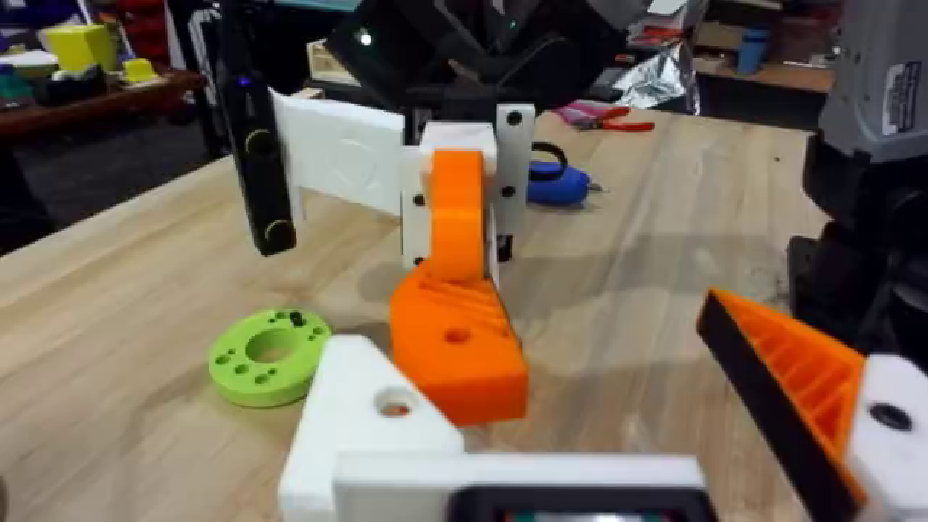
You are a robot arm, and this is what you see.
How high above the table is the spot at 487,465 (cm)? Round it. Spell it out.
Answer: Twenty-one centimetres
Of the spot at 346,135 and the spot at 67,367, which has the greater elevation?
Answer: The spot at 346,135
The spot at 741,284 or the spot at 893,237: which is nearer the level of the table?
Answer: The spot at 741,284
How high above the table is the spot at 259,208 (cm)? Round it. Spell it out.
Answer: Twelve centimetres
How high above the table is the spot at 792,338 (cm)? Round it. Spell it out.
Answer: Seventeen centimetres
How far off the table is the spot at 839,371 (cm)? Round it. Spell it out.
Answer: Seventeen centimetres
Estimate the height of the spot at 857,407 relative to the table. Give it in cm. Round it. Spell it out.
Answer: Seventeen centimetres
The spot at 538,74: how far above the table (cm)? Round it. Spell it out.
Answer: Twenty centimetres
